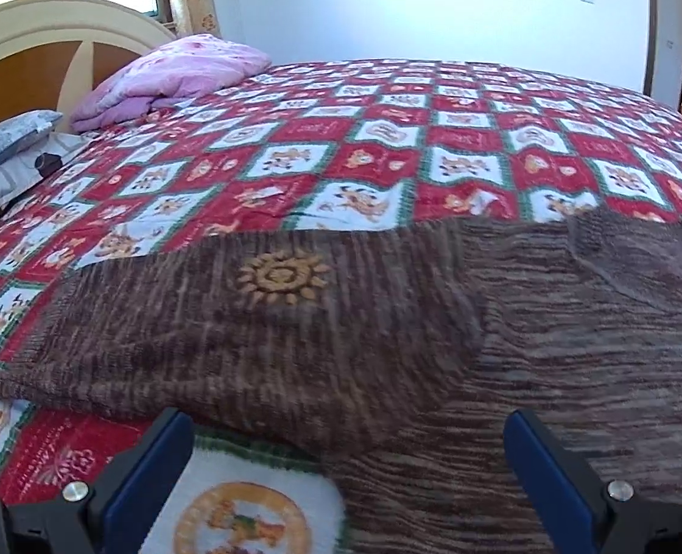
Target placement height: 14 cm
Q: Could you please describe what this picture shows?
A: A knitted garment is spread out on a bed with a patterned, checked cover, with the two jaws of a gripper in the foreground.
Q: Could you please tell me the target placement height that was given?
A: 14 cm
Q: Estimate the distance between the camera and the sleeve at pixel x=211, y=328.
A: 18.7 cm, roughly.
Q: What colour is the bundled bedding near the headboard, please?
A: Pink
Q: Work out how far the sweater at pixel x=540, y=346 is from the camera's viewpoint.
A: 16.1 cm or so.
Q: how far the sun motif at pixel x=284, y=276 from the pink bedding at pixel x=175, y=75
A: That's roughly 93.4 cm.
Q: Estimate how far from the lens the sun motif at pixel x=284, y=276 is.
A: 22.1 cm or so.
